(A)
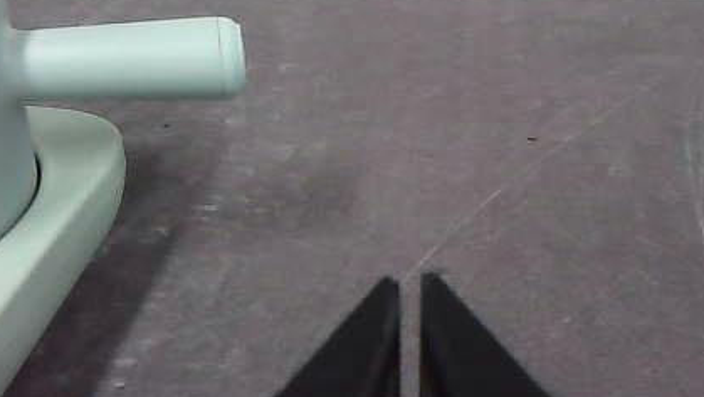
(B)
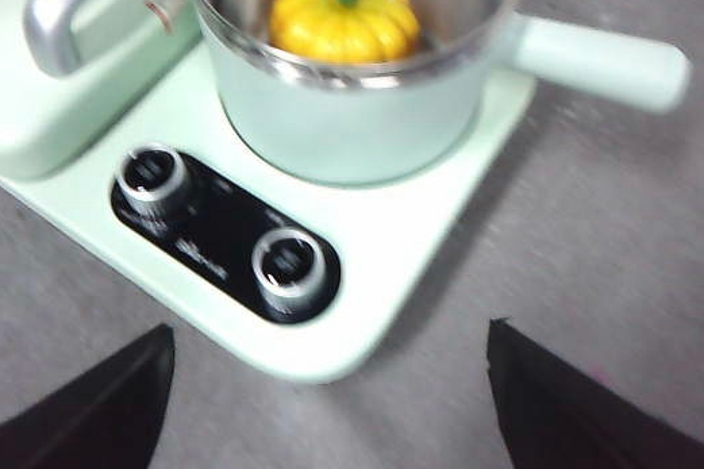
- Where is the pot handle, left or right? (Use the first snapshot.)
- left
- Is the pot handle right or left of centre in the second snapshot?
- right
